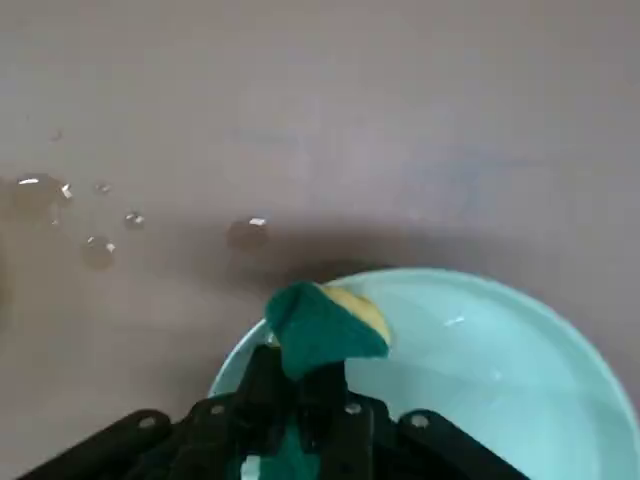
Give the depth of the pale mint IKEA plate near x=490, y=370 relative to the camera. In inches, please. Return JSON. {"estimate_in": 6.7}
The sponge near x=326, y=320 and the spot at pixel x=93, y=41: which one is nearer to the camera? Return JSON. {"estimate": "sponge near x=326, y=320"}
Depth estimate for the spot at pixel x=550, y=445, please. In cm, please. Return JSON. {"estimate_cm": 16.9}
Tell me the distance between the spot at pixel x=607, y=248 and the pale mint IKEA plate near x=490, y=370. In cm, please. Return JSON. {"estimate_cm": 7.2}
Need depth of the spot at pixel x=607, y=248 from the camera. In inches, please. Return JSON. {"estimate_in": 6.5}
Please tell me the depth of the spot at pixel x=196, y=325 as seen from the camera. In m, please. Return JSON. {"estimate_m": 0.180}
